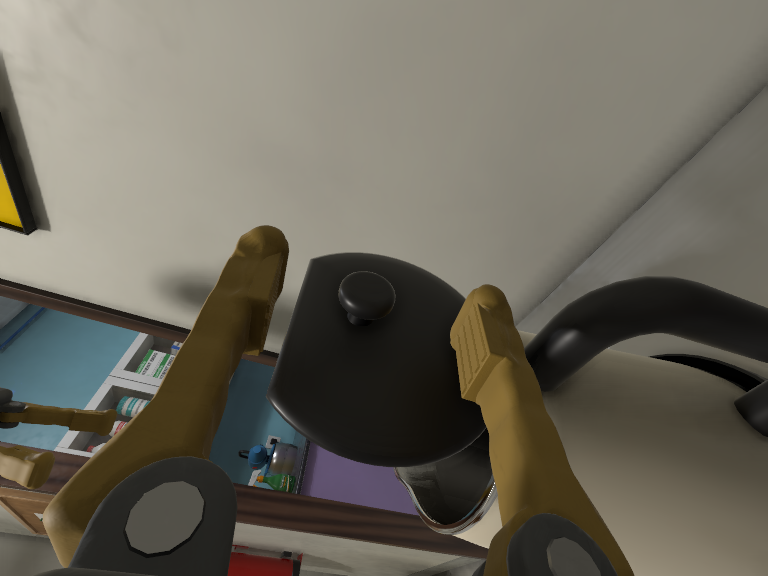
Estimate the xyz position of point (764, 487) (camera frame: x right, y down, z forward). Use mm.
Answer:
(193, 101, 176)

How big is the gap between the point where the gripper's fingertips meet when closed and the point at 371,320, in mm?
22

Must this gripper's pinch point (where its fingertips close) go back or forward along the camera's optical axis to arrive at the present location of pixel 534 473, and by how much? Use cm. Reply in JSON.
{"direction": "back", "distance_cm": 6.0}

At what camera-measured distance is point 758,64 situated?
0.964ft

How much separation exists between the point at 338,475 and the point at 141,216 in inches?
72.26

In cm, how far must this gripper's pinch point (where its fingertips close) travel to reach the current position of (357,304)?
0.9

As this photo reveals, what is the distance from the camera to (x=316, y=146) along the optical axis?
355 mm

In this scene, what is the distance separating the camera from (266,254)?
0.367ft

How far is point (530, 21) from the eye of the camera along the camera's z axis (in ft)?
0.921

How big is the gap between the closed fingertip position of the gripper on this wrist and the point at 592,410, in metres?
0.126

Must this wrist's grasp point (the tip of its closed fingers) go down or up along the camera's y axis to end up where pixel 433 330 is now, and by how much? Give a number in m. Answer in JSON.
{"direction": "down", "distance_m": 0.019}

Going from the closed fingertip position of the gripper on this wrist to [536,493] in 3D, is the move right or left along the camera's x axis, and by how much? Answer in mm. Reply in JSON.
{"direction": "right", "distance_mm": 35}

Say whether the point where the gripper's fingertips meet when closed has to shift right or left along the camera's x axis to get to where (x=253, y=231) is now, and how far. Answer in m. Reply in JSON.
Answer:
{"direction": "left", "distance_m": 0.041}

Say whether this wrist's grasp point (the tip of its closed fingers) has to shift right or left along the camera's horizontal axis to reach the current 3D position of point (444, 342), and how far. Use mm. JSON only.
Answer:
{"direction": "right", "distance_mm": 31}

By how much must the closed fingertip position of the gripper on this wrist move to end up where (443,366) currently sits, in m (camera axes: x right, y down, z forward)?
(0.029, 0.033, 0.012)

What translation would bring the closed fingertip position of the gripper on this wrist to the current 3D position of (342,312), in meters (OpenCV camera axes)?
(-0.016, 0.010, 0.020)

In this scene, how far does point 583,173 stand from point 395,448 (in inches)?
14.29

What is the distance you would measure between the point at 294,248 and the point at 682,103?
42.4 centimetres

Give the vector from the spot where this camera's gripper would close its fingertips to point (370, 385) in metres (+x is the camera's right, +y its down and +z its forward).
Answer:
(-0.002, 0.036, -0.003)

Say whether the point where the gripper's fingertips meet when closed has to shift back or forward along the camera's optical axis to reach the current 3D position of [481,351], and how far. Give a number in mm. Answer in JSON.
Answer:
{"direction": "back", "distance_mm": 27}
